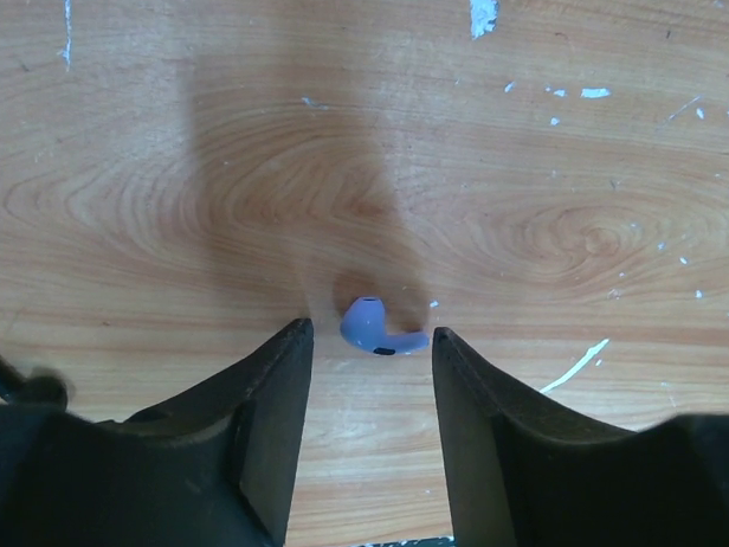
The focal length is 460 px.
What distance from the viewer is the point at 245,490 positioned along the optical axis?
0.079 meters

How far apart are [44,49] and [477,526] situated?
133mm

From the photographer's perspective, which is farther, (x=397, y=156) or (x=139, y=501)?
(x=397, y=156)

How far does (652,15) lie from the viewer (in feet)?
0.399

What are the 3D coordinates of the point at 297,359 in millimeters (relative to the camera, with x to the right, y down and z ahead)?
(-18, 24, 128)

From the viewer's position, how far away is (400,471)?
197 mm

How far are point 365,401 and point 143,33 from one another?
5.21 inches

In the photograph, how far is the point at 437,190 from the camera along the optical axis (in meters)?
0.135

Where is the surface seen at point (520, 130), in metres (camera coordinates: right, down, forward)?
(0.044, -0.041, 0.131)

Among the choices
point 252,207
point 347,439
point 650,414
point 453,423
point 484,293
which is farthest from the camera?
point 650,414

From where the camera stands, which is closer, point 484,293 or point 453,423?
point 453,423

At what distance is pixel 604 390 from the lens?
195mm

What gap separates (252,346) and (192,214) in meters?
0.048

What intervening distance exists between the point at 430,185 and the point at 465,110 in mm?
22

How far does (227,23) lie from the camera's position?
0.106 metres

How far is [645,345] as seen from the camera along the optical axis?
186 millimetres

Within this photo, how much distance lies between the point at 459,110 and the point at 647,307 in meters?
0.113

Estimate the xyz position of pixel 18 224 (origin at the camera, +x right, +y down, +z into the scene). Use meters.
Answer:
(-0.089, -0.013, 0.119)

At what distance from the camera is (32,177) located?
114 mm

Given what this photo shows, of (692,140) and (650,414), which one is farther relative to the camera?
(650,414)

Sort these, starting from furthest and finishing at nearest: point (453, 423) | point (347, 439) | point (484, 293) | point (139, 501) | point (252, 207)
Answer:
point (347, 439) > point (484, 293) > point (252, 207) > point (453, 423) > point (139, 501)

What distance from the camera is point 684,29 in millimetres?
125

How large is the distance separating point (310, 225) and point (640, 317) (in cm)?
13.5
